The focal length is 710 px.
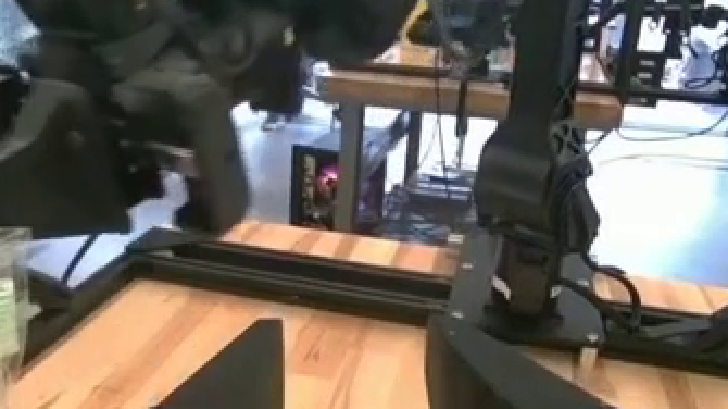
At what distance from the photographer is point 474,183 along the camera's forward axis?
590 millimetres

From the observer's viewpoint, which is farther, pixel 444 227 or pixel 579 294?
pixel 444 227

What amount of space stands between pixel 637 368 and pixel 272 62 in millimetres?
406

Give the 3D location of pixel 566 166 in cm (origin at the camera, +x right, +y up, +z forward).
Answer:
(15.5, 2.9, 56.4)

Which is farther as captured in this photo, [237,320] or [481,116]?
[481,116]

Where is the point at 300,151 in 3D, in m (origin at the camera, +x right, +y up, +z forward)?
(-0.226, 0.184, 2.450)

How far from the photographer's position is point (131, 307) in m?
0.609

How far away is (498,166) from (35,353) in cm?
39.1

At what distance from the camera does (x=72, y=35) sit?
255mm

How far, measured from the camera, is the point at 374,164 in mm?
2361

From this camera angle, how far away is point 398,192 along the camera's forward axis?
9.085 feet

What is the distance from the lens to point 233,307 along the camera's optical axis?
62.4 centimetres

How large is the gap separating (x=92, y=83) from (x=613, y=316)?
0.485m

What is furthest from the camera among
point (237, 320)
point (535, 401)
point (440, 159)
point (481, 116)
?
point (440, 159)

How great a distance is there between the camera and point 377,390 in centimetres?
52.1

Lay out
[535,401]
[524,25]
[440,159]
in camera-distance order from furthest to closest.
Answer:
[440,159] > [524,25] > [535,401]

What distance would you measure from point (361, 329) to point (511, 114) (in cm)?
21.6

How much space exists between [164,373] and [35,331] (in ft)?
0.366

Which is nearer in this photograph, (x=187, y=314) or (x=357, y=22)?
(x=357, y=22)

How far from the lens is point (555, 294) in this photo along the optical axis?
61.0 cm

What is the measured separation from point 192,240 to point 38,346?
20.2 cm

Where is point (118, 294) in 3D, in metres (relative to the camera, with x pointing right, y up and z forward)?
(-0.227, -0.083, 0.628)

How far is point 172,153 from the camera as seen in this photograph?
0.237m
